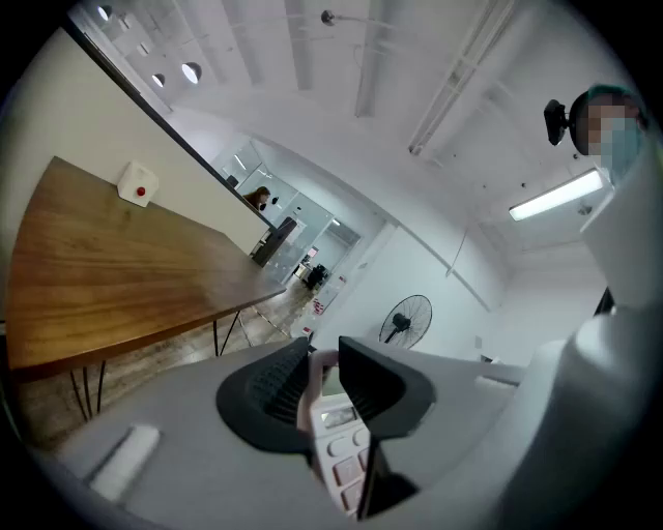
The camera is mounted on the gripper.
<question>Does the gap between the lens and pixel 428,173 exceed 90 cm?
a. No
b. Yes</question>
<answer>b.</answer>
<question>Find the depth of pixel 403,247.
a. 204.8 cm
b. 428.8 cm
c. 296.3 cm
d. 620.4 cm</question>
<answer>a.</answer>
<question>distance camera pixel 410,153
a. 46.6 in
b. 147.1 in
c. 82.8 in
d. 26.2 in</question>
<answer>c.</answer>
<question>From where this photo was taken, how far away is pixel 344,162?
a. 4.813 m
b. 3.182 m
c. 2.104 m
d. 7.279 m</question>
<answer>c.</answer>
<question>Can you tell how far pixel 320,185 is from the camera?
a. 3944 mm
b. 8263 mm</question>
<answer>a.</answer>
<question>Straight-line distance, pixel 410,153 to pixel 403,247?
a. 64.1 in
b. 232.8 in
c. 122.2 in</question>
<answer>a.</answer>
